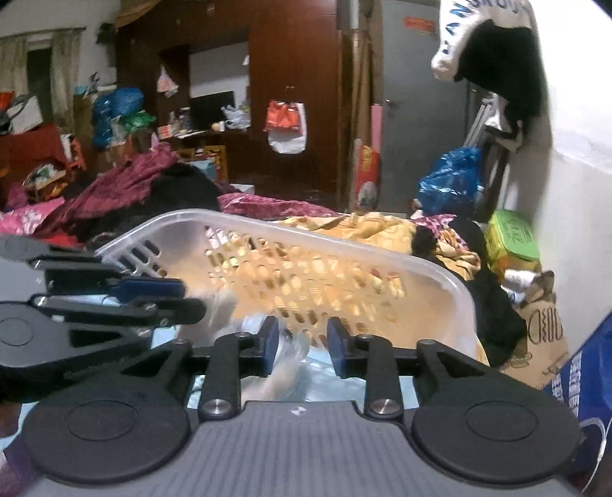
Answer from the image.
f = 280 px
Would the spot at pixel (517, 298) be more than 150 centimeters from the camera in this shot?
no
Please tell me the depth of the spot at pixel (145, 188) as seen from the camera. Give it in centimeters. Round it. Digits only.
107
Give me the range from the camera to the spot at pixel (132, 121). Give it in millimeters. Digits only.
2273
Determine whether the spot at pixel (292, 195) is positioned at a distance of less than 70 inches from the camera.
no
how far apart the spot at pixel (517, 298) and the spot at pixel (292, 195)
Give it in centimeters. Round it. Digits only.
201
